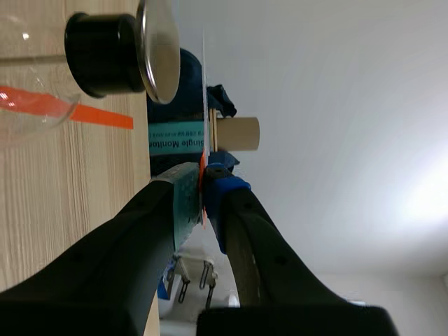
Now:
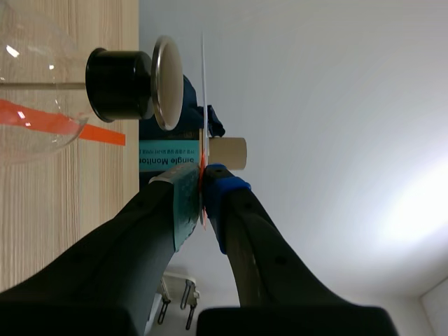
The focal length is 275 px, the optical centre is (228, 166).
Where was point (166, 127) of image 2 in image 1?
[161, 101]
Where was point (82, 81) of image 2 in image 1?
[63, 52]
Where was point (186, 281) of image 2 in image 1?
[204, 262]
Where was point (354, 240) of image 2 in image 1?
[373, 220]
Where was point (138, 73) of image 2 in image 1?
[125, 41]
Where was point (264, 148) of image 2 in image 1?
[278, 128]
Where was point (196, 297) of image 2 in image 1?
[214, 277]
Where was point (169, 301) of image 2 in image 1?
[189, 281]
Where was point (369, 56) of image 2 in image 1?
[391, 24]
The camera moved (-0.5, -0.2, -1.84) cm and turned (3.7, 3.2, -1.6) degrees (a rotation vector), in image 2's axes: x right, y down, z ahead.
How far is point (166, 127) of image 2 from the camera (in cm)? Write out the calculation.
Same point in image 1: (161, 101)
Lens distortion: small
Corrected for the turn = (161, 101) rotated by (-3.7, -3.2, 1.6) degrees = (147, 117)
Parallax in x = 147 - 166 = -19 px
Pixels from centre = 147 - 228 = -81 px
Depth = (focal length * move right - pixels from centre * move ahead) / parallax = (275 * (-0.5) - (-81) * (-1.84)) / (-19) = (-137.5 - 149.04) / (-19) = -286.54 / (-19) = 15.1 cm
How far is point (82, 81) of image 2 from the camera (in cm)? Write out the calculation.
Same point in image 1: (63, 52)
Lens distortion: small
Corrected for the turn = (63, 52) rotated by (-3.7, -3.2, 1.6) degrees = (49, 64)
Parallax in x = 49 - 82 = -33 px
Pixels from centre = 49 - 228 = -179 px
Depth = (focal length * move right - pixels from centre * move ahead) / parallax = (275 * (-0.5) - (-179) * (-1.84)) / (-33) = (-137.5 - 329.36) / (-33) = -466.86 / (-33) = 14.1 cm
